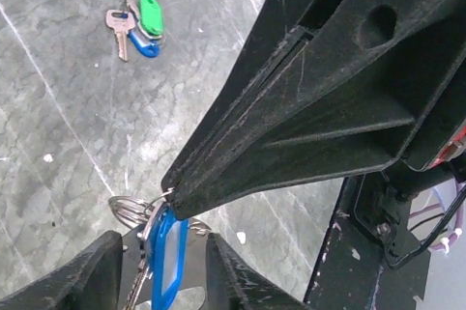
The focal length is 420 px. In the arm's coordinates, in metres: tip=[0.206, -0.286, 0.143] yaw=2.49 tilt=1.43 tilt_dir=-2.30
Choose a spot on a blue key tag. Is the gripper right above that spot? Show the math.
Blue key tag: at (167, 235)
Where the gripper would land: (162, 238)
Offset right in the picture ≈ 0.000 m
Offset up in the picture ≈ 0.000 m
Picture right, in the arm's axes = (cos(yaw), sin(yaw)) = (cos(2.49), sin(2.49)) = (-0.795, 0.606)
Picture up, in the arm's axes = (-sin(yaw), cos(yaw)) = (-0.606, -0.795)
Move = offset right × picture right + offset up × picture up = 0.000 × (-0.795, 0.606) + 0.000 × (-0.606, -0.795) = (0.000, 0.000) m
New position = tip + move = (0.206, -0.286) + (0.000, 0.000) = (0.206, -0.286) m
Length of the move = √(0.000² + 0.000²) = 0.000 m
Lined up (within 0.02 m)? 0.000 < 0.02, so yes
